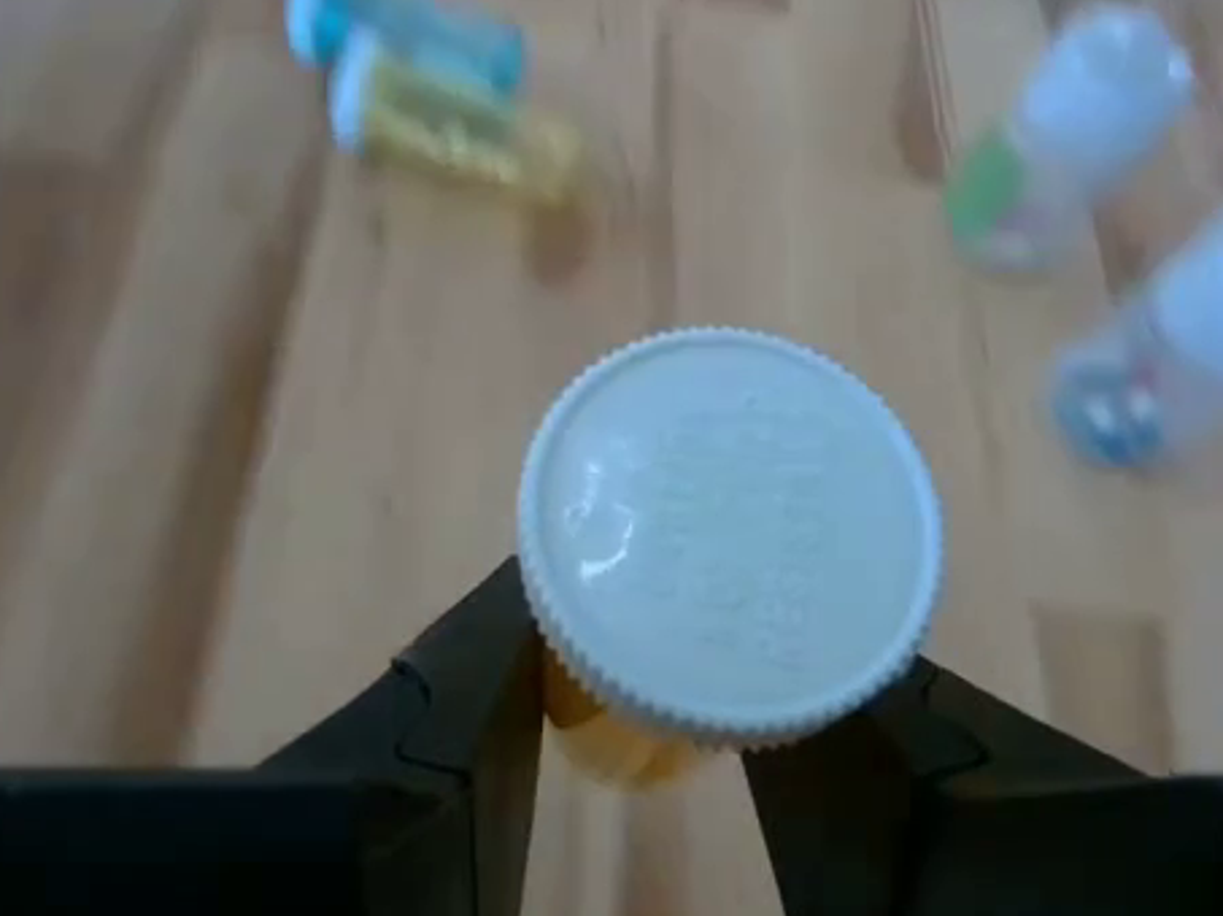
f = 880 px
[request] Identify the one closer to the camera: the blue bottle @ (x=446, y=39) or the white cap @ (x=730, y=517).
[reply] Pretty sure it's the white cap.
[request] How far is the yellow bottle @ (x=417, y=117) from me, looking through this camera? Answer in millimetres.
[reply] 235 mm from the camera.
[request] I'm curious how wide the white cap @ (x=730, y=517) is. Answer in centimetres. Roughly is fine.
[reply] Best guess: 3 cm.
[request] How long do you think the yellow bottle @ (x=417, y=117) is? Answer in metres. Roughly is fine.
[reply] Roughly 0.07 m.
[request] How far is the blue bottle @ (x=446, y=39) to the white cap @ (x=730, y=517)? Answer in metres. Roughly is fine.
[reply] Close to 0.21 m.
